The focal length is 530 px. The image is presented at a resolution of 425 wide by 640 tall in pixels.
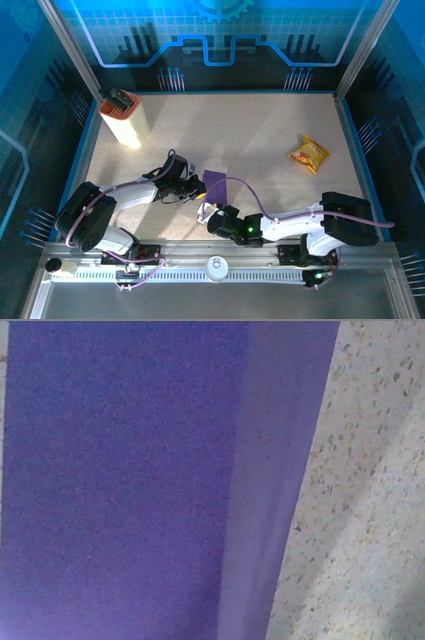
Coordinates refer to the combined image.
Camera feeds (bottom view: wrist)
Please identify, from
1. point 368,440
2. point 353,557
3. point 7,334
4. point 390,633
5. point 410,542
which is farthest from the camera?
point 390,633

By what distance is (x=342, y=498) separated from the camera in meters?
0.191

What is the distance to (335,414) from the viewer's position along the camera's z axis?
16.9 cm

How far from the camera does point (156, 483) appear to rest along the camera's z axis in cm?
9.2

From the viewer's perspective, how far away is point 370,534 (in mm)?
218

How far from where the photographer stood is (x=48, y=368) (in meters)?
0.090

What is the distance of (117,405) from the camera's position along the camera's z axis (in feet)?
0.296

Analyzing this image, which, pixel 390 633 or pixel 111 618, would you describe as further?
pixel 390 633

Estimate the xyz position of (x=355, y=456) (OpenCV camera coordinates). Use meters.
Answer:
(0.050, -0.008, 0.188)

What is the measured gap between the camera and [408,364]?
19.5 cm

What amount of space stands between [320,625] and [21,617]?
142mm

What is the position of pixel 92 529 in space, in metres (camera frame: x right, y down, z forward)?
(-0.022, 0.009, 0.095)

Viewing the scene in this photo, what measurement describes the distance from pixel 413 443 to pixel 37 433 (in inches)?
6.72

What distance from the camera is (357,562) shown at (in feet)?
0.715

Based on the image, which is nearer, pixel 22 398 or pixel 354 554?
pixel 22 398
